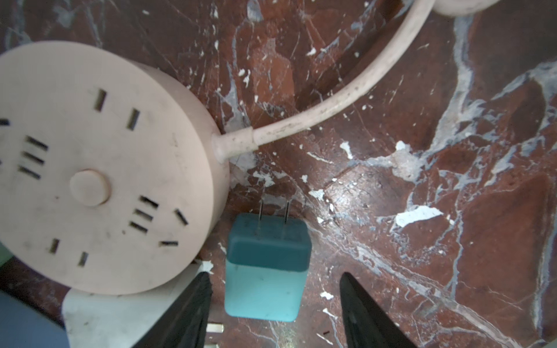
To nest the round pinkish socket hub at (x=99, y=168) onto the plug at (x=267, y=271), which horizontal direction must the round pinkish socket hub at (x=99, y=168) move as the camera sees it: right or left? Right
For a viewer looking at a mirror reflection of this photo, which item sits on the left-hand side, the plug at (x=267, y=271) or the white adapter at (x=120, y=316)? The plug
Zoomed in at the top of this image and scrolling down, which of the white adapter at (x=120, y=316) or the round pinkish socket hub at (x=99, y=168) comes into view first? The round pinkish socket hub
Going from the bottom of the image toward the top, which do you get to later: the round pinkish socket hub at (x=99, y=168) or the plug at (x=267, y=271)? The round pinkish socket hub
